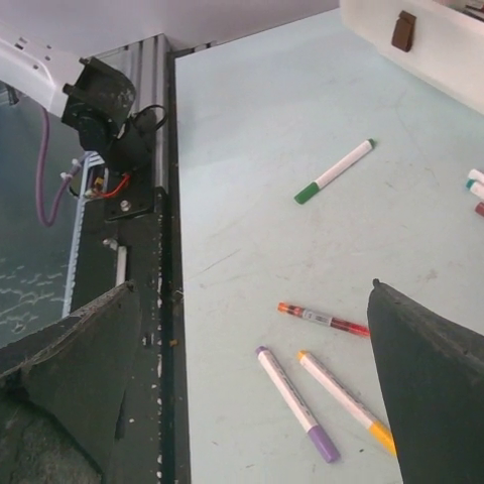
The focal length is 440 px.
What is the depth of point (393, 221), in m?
0.482
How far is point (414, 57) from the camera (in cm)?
47.2
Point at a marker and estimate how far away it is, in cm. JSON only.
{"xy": [324, 444], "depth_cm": 37.8}
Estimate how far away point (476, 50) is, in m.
0.397
